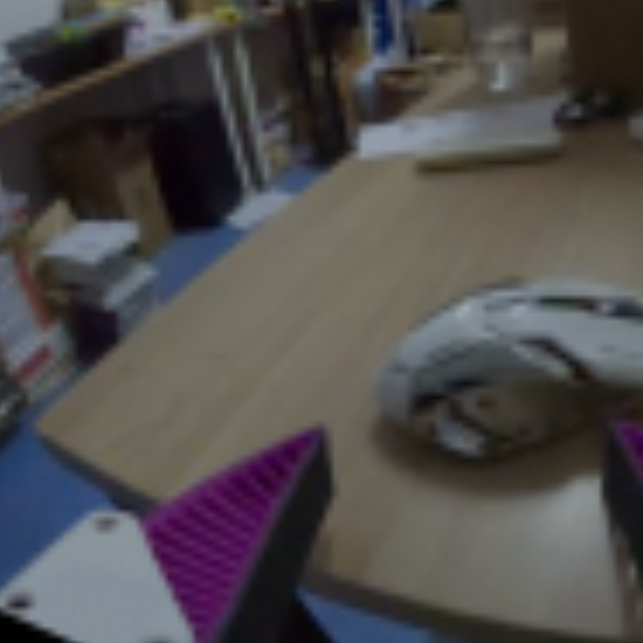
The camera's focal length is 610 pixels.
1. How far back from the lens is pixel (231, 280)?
Roughly 38.8 centimeters.
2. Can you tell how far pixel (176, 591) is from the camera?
Roughly 9.7 centimeters.
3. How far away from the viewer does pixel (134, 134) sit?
Roughly 211.8 centimeters.
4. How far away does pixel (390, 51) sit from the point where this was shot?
Roughly 304.5 centimeters.
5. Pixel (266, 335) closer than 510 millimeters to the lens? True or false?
True.
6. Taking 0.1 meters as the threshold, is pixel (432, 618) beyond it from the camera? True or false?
True.
